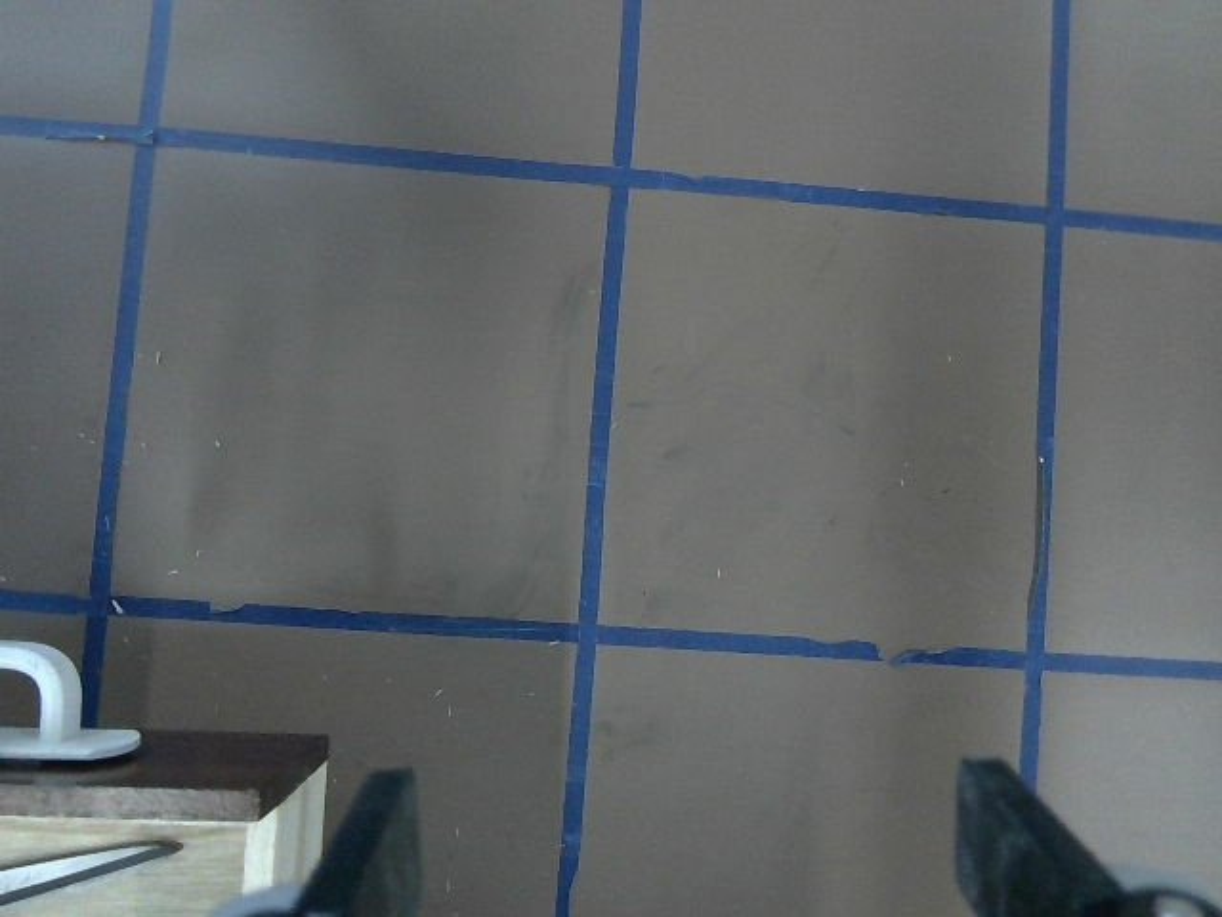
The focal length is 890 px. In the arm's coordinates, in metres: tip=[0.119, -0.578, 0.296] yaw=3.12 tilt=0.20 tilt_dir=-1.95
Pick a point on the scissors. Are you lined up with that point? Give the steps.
Scissors: at (27, 879)
Where the gripper would land: (603, 624)
Error right in the picture ≈ -0.216 m
Error up in the picture ≈ -0.076 m
Picture right, in the arm's axes = (cos(yaw), sin(yaw)) = (cos(3.12), sin(3.12)) = (-1.000, 0.022)
Picture up, in the arm's axes = (-sin(yaw), cos(yaw)) = (-0.022, -1.000)
Move = error right × picture right + error up × picture up = -0.216 × (-1.000, 0.022) + (-0.076) × (-0.022, -1.000) = (0.218, 0.071) m
Goal = tip + move = (0.119, -0.578) + (0.218, 0.071) = (0.337, -0.507) m
Length of the move = √(0.218² + 0.071²) = 0.229 m
Lined up (within 0.02 m)? 0.229 ≥ 0.02, so no
